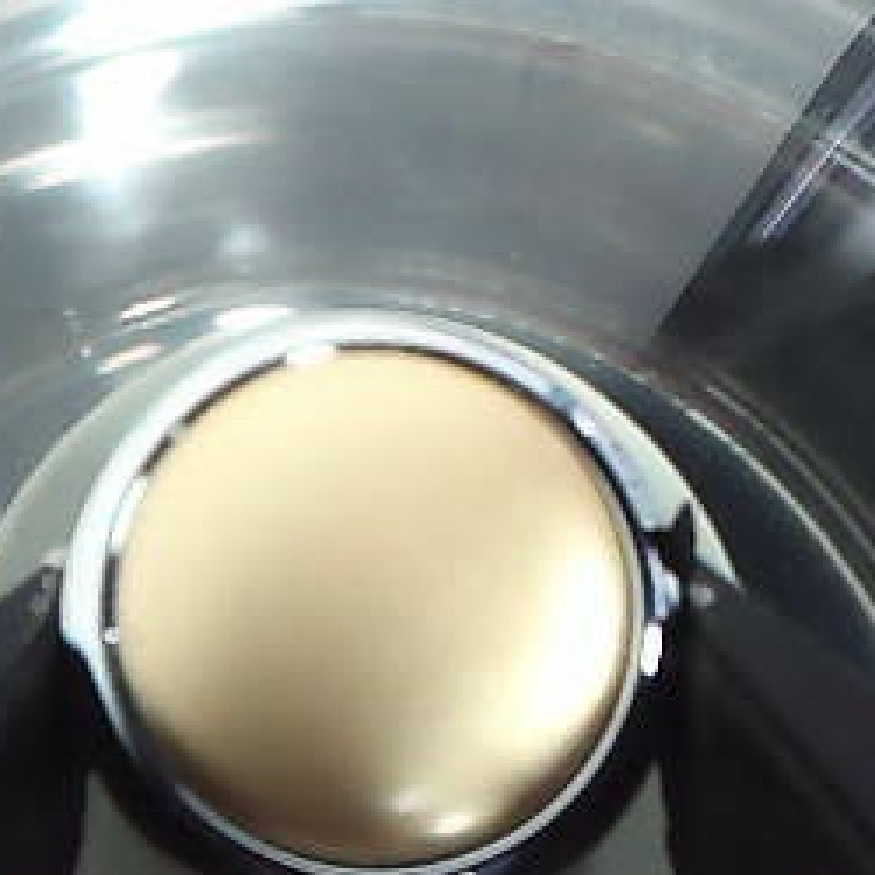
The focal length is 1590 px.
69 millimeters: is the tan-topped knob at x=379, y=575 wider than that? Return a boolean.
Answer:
false
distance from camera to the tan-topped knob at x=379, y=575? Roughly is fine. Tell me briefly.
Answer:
About 107 millimeters.
